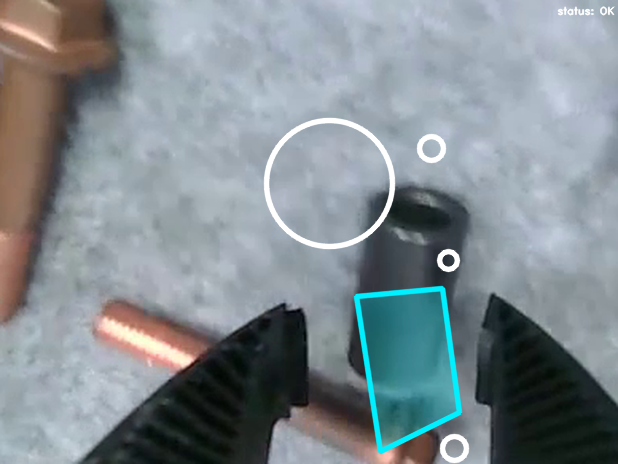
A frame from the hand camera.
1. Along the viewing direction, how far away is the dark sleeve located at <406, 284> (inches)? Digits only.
4.8
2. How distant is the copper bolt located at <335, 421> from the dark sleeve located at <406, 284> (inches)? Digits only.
1.7
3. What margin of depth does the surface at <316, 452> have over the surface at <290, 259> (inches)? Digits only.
1.1
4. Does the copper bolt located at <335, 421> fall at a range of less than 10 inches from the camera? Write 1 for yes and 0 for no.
1
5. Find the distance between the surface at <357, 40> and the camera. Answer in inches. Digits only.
4.6
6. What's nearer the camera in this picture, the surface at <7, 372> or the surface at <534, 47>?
surface at <534, 47>
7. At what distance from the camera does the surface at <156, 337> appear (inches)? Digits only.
5.8
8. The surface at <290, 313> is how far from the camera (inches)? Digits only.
4.8
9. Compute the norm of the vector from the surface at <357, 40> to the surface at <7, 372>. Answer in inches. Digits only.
4.3
